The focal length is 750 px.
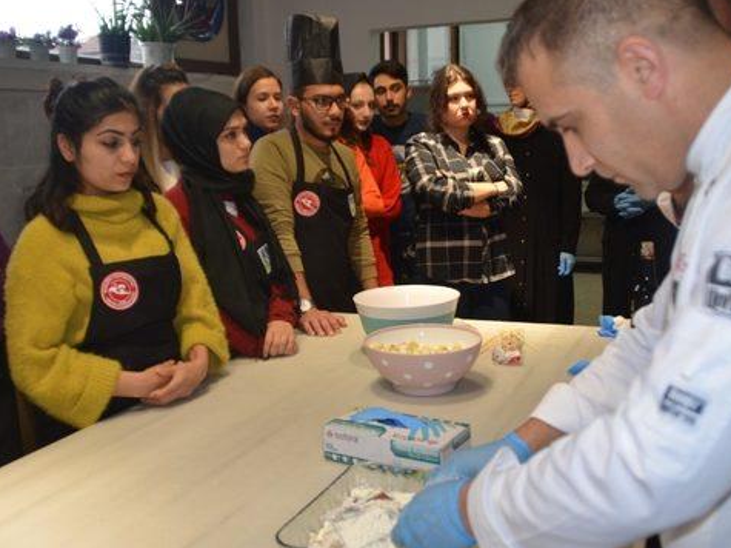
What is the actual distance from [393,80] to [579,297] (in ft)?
8.72

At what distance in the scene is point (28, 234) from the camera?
149cm

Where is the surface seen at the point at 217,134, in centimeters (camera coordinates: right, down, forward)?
(-38, -36, 196)

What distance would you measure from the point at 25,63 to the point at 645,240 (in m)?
2.80

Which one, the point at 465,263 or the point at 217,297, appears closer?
the point at 217,297

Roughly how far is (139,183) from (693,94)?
124 cm

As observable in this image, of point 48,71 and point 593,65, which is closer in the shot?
point 593,65

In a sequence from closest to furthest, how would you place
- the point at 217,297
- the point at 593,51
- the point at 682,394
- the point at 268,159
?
the point at 682,394 → the point at 593,51 → the point at 217,297 → the point at 268,159

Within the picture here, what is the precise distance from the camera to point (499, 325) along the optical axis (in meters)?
1.98

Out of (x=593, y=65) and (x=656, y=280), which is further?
(x=656, y=280)

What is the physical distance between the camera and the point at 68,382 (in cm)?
143

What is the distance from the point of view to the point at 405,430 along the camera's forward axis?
3.79ft

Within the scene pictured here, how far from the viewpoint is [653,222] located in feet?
10.4

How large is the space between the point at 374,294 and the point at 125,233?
0.62m

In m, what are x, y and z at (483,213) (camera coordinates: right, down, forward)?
(0.45, -0.23, 2.86)

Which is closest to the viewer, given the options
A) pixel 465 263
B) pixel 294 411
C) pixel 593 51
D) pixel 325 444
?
pixel 593 51

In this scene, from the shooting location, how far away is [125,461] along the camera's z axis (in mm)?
1227

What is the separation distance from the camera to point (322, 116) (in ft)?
8.69

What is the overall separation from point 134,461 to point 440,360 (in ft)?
1.89

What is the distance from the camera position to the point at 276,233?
232 centimetres

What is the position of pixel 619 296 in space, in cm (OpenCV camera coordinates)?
(113, 10, 333)

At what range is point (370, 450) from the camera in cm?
115

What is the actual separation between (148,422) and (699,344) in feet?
3.43
